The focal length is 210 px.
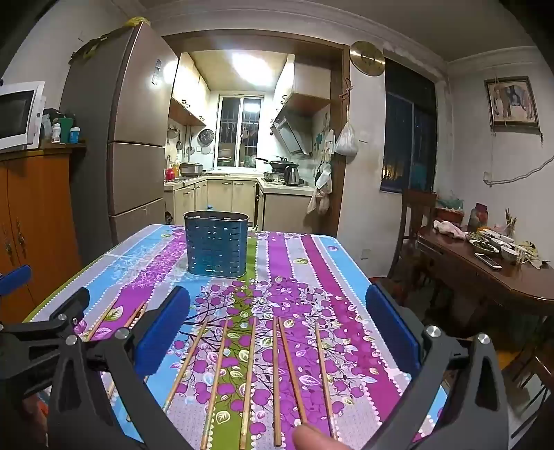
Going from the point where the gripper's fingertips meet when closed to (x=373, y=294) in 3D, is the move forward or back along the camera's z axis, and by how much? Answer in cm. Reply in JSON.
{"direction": "back", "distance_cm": 3.0}

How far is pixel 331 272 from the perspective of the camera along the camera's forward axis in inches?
21.98

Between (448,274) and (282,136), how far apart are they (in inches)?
106.01

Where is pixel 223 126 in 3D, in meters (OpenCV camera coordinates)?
(-0.986, -1.832, 3.412)

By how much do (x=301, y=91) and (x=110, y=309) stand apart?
1.984 m

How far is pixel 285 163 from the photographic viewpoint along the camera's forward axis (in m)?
2.326

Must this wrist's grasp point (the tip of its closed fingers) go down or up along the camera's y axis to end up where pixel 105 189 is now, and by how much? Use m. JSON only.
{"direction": "up", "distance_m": 0.226}

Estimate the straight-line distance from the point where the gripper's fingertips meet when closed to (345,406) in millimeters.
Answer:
222

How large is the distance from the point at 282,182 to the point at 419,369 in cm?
228.7

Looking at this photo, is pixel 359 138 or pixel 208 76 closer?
pixel 359 138

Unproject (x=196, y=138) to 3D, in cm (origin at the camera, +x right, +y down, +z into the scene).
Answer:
(-142.6, -156.7, 326.9)

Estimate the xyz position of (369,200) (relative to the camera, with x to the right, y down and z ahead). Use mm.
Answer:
(776, -241, 1677)

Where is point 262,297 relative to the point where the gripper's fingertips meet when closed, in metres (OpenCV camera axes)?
(-0.035, 0.108, 0.304)

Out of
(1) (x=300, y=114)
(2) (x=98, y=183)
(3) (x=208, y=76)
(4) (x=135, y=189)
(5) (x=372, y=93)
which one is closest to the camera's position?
(2) (x=98, y=183)

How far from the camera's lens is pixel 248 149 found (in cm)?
363.2

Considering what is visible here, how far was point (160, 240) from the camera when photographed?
0.669m

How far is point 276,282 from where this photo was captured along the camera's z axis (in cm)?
49.1

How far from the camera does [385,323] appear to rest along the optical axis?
85 millimetres

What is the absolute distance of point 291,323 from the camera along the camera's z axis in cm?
36.2

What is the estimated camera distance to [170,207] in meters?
1.751

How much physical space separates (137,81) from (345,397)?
1.395 meters

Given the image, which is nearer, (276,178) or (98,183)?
(98,183)

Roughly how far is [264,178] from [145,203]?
6.420ft

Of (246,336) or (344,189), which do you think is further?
(344,189)

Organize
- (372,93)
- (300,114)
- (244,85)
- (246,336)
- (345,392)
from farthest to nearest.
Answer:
(244,85) → (300,114) → (372,93) → (246,336) → (345,392)

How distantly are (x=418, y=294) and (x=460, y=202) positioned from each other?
0.999m

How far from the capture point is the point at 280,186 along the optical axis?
2.023 m
